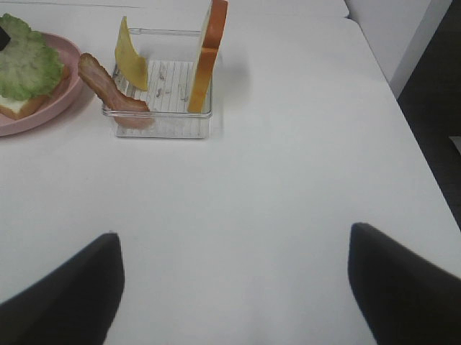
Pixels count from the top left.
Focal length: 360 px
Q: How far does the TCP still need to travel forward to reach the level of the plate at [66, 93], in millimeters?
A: 372 millimeters
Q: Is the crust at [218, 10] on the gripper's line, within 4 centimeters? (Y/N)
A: N
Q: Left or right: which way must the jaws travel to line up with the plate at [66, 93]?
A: left
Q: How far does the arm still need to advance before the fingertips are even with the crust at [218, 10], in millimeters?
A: 347 millimeters
